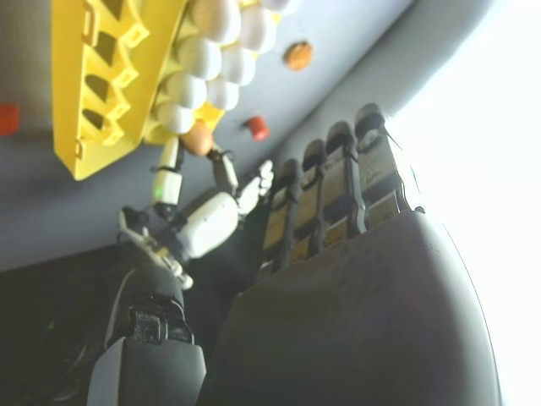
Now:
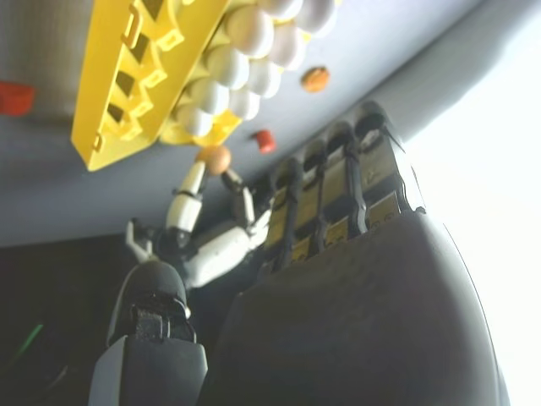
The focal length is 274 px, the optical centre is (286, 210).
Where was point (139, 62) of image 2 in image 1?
[110, 63]
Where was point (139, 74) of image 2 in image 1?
[110, 75]
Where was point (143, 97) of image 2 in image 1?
[118, 99]
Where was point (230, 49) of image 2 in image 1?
[199, 39]
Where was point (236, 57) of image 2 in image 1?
[206, 47]
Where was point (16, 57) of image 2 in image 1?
out of view
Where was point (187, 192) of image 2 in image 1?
moved
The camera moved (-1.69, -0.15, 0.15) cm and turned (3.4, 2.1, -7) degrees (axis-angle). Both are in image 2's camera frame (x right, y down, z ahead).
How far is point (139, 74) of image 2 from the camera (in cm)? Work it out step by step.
Match in image 1: (110, 75)
Lens distortion: small
Corrected for the turn = (110, 75) rotated by (-3.4, -2.1, 7) degrees = (118, 71)
Disparity in x = 118 - 139 = -21 px
Pixels from centre = 118 - 286 = -168 px
Depth = (focal length * move right - pixels from centre * move ahead) / disparity = (274 * (-1.69) - (-168) * 0.15) / (-21) = (-463.06 - (-25.2)) / (-21) = -437.86 / (-21) = 20.9 cm
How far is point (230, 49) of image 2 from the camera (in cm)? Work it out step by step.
Match in image 1: (199, 39)
Lens distortion: small
Corrected for the turn = (199, 39) rotated by (-3.4, -2.1, 7) degrees = (211, 50)
Disparity in x = 211 - 230 = -19 px
Pixels from centre = 211 - 286 = -75 px
Depth = (focal length * move right - pixels from centre * move ahead) / disparity = (274 * (-1.69) - (-75) * 0.15) / (-19) = (-463.06 - (-11.25)) / (-19) = -451.81 / (-19) = 23.8 cm
